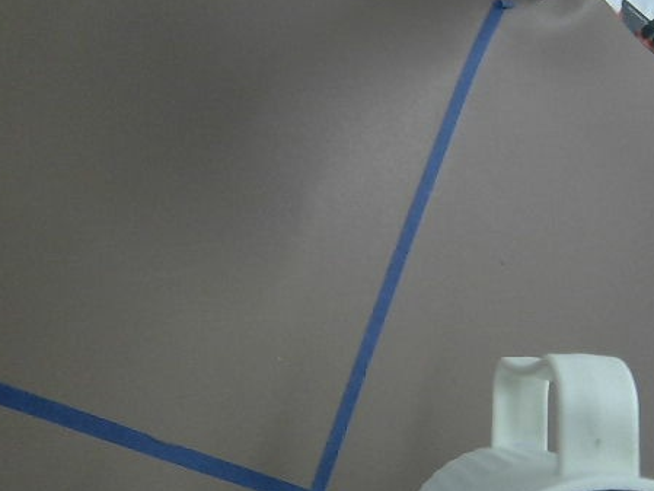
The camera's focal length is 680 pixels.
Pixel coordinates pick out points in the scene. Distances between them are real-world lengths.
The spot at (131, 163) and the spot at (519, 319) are 0.269 metres apart.
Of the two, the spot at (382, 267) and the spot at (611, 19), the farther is the spot at (611, 19).
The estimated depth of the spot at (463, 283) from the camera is 0.445 metres.
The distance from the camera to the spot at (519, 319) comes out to 0.459 metres.
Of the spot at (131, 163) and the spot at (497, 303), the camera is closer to the spot at (131, 163).
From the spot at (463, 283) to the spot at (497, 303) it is 0.030 metres.
